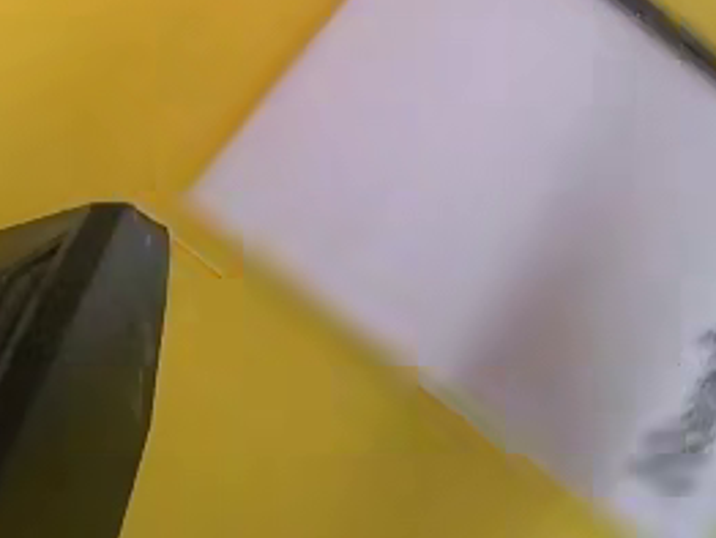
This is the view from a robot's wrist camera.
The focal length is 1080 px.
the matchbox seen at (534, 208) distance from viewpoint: 16 centimeters
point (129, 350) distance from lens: 9 centimeters
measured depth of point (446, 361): 15 centimeters
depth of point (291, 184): 15 centimeters
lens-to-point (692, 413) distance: 16 centimeters
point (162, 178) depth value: 15 centimeters
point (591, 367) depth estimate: 16 centimeters
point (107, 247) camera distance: 8 centimeters
